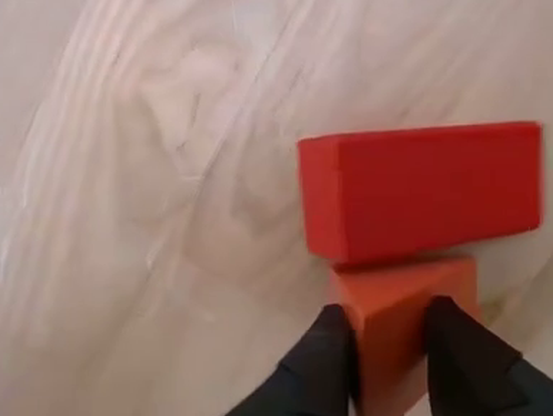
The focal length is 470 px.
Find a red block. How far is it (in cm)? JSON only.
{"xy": [411, 191], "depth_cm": 9.6}
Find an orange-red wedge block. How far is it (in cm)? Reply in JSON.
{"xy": [386, 294], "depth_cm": 9.2}
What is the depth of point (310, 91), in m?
0.113
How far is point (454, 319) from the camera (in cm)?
9.2
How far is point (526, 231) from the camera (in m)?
0.110
